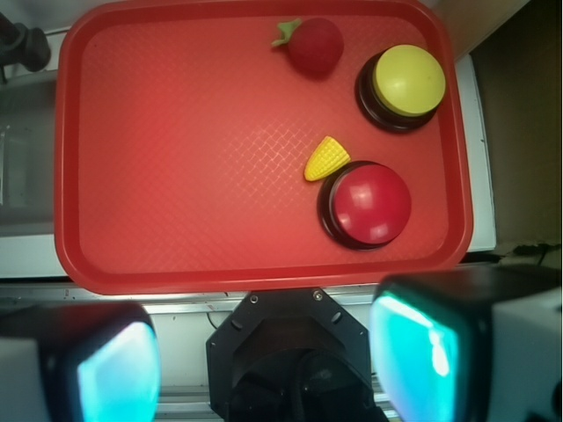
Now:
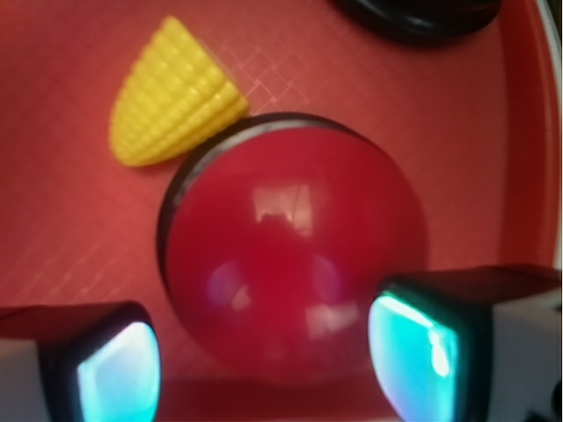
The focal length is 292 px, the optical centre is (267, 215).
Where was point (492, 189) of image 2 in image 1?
[439, 182]
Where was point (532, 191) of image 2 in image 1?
[455, 180]
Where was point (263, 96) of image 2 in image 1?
[349, 155]
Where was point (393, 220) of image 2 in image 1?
[397, 188]
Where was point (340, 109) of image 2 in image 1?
[376, 158]
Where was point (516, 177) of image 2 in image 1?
[448, 176]
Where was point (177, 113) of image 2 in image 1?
[332, 163]
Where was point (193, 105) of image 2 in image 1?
[337, 161]
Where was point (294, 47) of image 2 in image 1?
[358, 138]
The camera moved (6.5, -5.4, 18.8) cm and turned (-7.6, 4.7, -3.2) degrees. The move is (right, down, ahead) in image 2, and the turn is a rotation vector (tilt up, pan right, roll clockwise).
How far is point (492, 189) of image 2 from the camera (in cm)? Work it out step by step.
In image 1: (439, 182)
Lens distortion: too large to triangulate
Depth by eye ≈ 11.3 cm
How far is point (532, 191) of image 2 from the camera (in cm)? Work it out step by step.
In image 1: (455, 180)
Lens distortion: too large to triangulate
Depth by eye ≈ 10.4 cm
